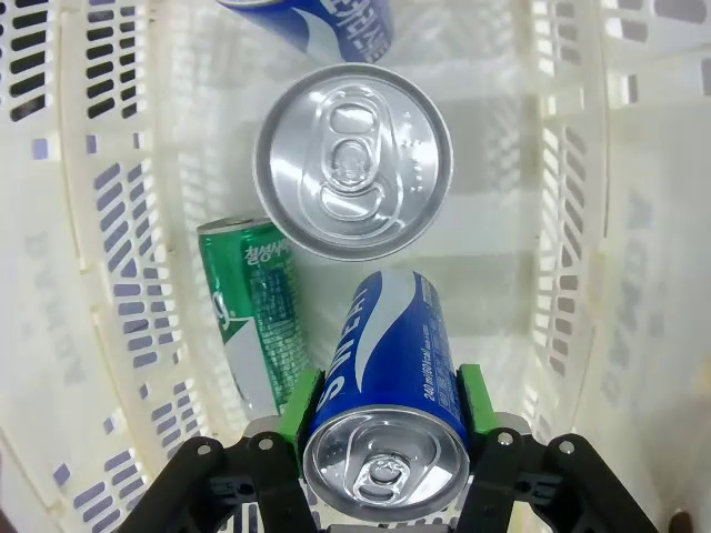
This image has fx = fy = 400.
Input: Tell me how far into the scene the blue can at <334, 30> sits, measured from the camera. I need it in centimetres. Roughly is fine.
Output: 13 centimetres.
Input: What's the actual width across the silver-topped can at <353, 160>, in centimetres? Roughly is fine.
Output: 5 centimetres.
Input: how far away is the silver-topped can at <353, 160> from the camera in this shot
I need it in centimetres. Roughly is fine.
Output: 10 centimetres.
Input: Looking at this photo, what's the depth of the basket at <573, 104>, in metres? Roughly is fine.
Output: 0.15 metres.
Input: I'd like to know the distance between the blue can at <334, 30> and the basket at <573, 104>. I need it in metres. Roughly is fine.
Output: 0.11 metres.
